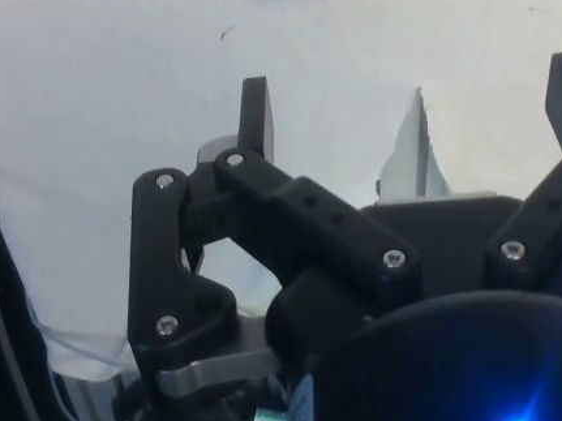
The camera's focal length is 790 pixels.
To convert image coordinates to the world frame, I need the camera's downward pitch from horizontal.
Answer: 49 deg.
